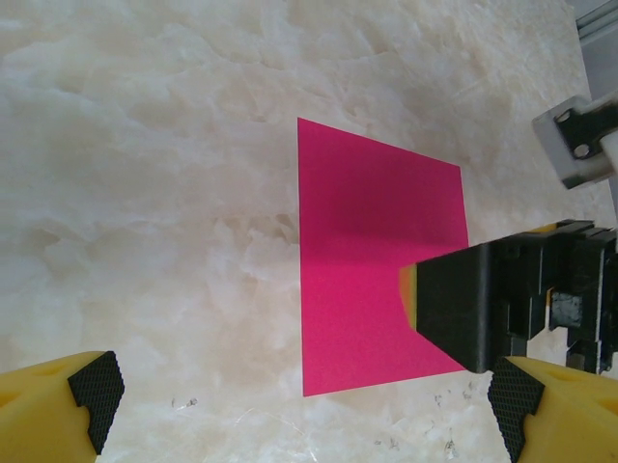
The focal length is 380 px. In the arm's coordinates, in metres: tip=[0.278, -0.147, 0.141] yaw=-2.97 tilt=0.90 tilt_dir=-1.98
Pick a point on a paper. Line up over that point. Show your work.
Paper: at (382, 204)
Going straight down, the gripper lands at: (163, 352)
Gap right in the picture: about 0.158 m
Gap up in the picture: about 0.112 m
Picture right, in the arm's axes = (cos(yaw), sin(yaw)) = (cos(-2.97), sin(-2.97)) = (-0.985, -0.171)
Picture up, in the arm's axes = (-sin(yaw), cos(yaw)) = (0.171, -0.985)
Move = gap right * picture right + gap up * picture up = 0.158 * (-0.985, -0.171) + 0.112 * (0.171, -0.985) = (-0.136, -0.137) m
Target = tip + move = (0.278, -0.147) + (-0.136, -0.137) = (0.142, -0.284) m
Length of the move = sqrt((-0.136)^2 + (-0.137)^2) = 0.193 m
Lined up to begin with (within 0.02 m)? 0.193 >= 0.02, so no
